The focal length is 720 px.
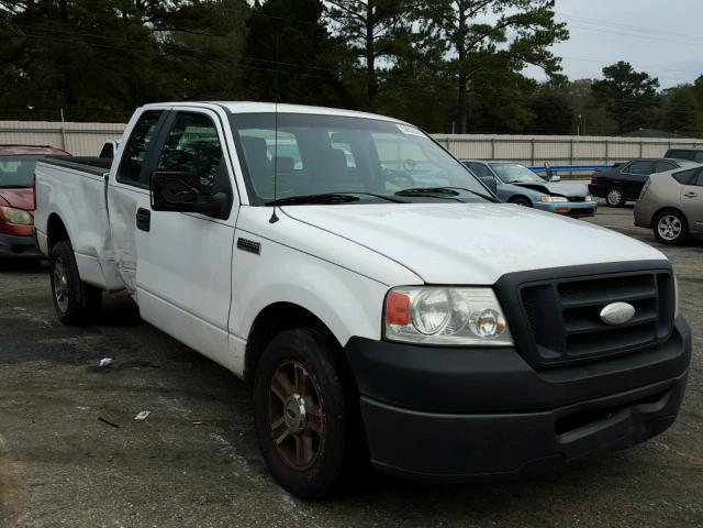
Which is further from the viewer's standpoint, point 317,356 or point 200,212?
point 200,212

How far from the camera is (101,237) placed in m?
5.49

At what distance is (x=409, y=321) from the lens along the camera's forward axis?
276 cm

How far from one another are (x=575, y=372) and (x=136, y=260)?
3.09m

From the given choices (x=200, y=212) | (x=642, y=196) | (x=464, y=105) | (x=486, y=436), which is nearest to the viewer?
(x=486, y=436)

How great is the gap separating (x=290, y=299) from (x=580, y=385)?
1.28m

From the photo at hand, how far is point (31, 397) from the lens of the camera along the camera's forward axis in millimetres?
4637

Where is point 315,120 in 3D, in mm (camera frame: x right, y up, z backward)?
(-221, 889, -4434)

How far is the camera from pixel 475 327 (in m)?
2.77

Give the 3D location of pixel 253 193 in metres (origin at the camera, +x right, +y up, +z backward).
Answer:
(-0.52, 0.37, -3.75)

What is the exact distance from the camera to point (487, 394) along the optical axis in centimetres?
267

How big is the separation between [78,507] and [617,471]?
261 centimetres

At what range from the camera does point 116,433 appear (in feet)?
13.3

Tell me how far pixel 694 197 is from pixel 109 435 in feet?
37.4

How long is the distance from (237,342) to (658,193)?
11.3 meters

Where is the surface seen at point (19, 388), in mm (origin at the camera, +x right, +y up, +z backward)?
(-2232, -837, -4805)

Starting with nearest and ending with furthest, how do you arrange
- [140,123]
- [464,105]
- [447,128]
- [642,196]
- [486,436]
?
[486,436] → [140,123] → [642,196] → [464,105] → [447,128]

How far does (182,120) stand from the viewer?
15.4 feet

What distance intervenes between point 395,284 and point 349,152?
5.61 ft

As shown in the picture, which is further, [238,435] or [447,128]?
[447,128]

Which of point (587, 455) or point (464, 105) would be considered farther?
point (464, 105)

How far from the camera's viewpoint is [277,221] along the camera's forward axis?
3.46 metres

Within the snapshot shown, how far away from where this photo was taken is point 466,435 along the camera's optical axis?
2.69 meters
